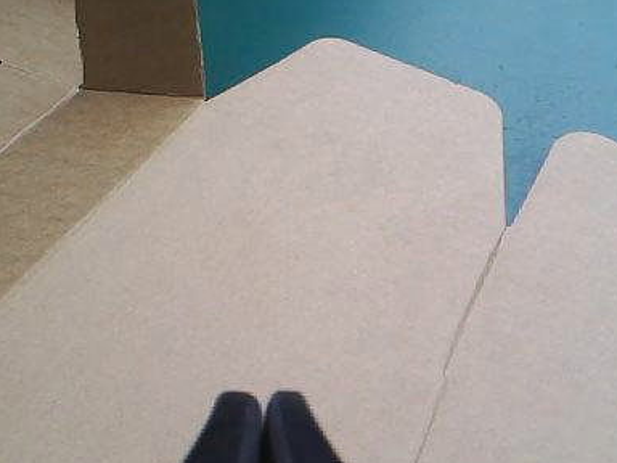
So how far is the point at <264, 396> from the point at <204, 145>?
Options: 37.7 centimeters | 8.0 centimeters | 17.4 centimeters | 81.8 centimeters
17.4 centimeters
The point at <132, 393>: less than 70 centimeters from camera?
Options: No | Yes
Yes
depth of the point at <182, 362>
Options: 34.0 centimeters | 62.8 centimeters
34.0 centimeters
